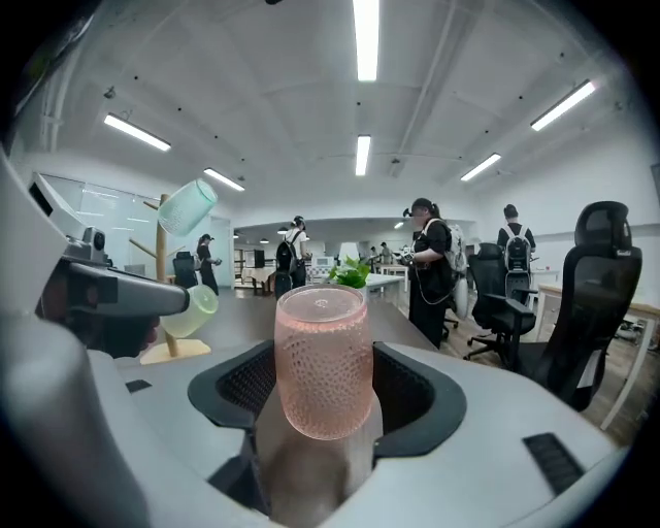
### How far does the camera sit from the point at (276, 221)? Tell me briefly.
About 15.3 ft.

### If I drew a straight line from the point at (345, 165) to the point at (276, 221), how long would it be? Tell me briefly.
Around 8.6 ft.

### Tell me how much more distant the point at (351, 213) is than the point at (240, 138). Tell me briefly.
by 5.7 ft

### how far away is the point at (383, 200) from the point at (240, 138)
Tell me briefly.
Best guess: 13.1 ft.

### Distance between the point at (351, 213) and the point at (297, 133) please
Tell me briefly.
Looks like 8.2 ft.

